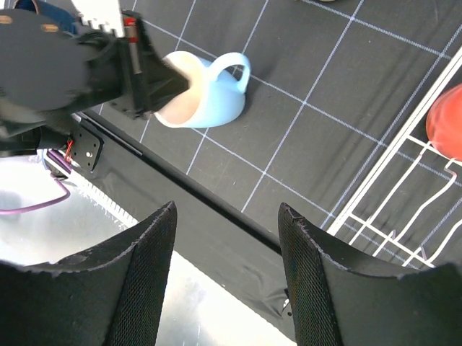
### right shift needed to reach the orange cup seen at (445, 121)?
Yep.

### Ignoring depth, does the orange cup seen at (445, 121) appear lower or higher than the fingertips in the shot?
Higher.

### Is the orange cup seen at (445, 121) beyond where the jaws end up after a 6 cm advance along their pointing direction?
Yep.

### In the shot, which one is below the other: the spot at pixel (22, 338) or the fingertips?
The spot at pixel (22, 338).

